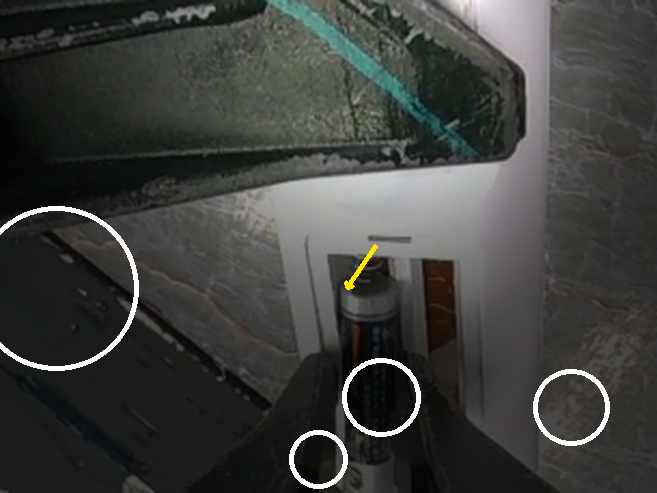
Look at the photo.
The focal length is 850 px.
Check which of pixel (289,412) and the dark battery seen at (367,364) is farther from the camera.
the dark battery seen at (367,364)
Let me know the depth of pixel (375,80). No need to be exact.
around 11 centimeters
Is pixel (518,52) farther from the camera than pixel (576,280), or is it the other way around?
pixel (576,280)
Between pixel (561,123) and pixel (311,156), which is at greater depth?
pixel (561,123)
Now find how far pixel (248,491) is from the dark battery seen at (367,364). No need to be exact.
around 6 centimeters
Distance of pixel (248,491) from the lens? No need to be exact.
around 9 centimeters
